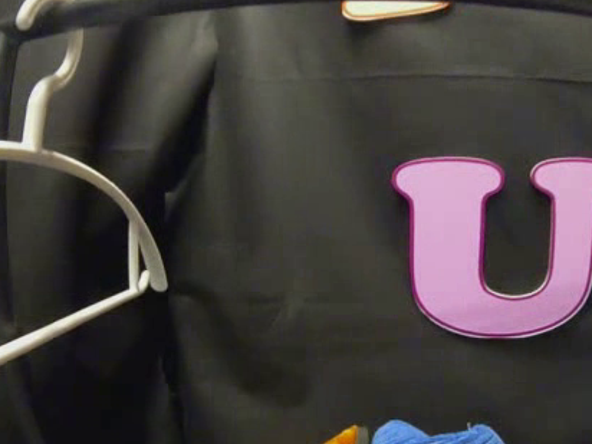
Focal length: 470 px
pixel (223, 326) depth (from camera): 62.5 centimetres
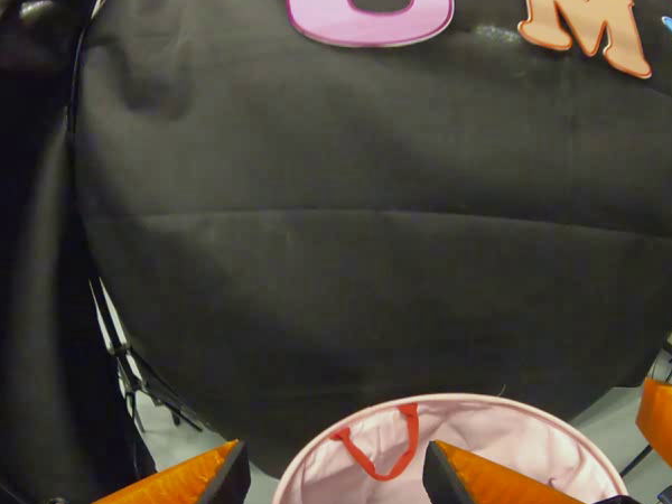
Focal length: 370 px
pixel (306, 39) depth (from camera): 43.9 centimetres
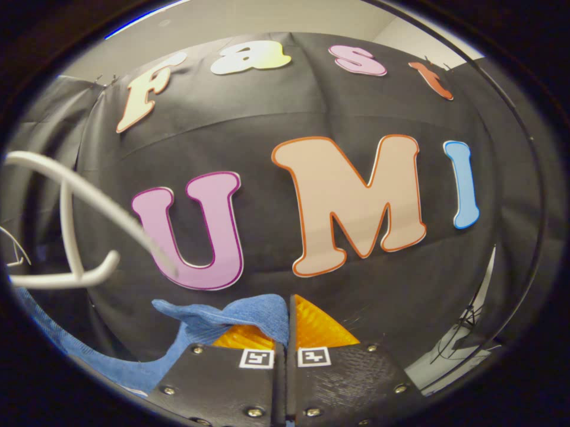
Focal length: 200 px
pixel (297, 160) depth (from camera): 33.9 centimetres
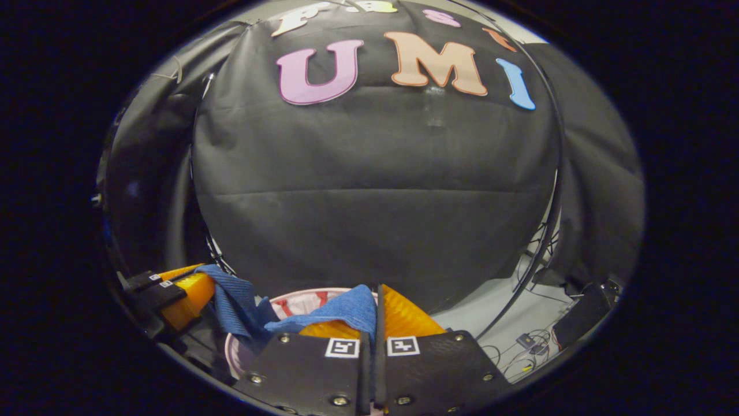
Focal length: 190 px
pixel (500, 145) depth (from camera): 46.9 centimetres
